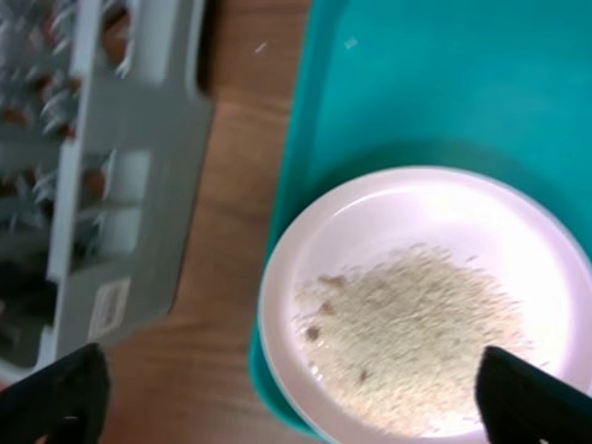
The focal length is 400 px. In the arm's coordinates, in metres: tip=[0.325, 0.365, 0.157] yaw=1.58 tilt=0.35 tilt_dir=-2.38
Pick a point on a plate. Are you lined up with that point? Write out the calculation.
Plate: at (447, 209)
Spot straight below the gripper: (354, 234)
Gap right in the image: about 0.051 m
Gap up in the image: about 0.019 m
Image right, in the arm's axes = (cos(yaw), sin(yaw)) = (cos(1.58), sin(1.58)) = (-0.009, 1.000)
Image up, in the arm's axes = (-sin(yaw), cos(yaw)) = (-1.000, -0.009)
Move = gap right * image right + gap up * image up = 0.051 * (-0.009, 1.000) + 0.019 * (-1.000, -0.009) = (-0.019, 0.051) m
Goal = tip + move = (0.325, 0.365) + (-0.019, 0.051) = (0.306, 0.416) m
Length of the move = sqrt((-0.019)^2 + 0.051^2) = 0.054 m
Lined up (within 0.02 m)? 0.054 >= 0.02, so no
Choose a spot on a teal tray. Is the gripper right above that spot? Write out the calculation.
Teal tray: at (526, 91)
Spot straight below the gripper: (354, 234)
Gap right in the image: about 0.088 m
Gap up in the image: about 0.082 m
Image right, in the arm's axes = (cos(yaw), sin(yaw)) = (cos(1.58), sin(1.58)) = (-0.009, 1.000)
Image up, in the arm's axes = (-sin(yaw), cos(yaw)) = (-1.000, -0.009)
Move = gap right * image right + gap up * image up = 0.088 * (-0.009, 1.000) + 0.082 * (-1.000, -0.009) = (-0.083, 0.087) m
Goal = tip + move = (0.325, 0.365) + (-0.083, 0.087) = (0.242, 0.452) m
Length of the move = sqrt((-0.083)^2 + 0.087^2) = 0.120 m
Lined up (within 0.02 m)? 0.120 >= 0.02, so no
